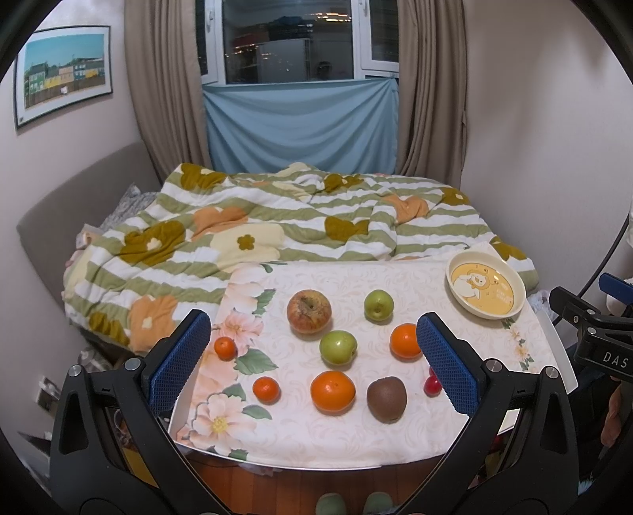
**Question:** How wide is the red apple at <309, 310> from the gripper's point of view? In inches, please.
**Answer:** 2.8in

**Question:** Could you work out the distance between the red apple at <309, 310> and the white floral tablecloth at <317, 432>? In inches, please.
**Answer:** 7.3in

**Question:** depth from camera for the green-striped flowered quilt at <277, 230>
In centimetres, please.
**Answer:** 90.8cm

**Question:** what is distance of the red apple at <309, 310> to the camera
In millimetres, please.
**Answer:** 362mm

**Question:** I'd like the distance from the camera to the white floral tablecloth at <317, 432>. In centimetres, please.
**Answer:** 25.1cm

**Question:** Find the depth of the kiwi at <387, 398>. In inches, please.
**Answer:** 10.0in

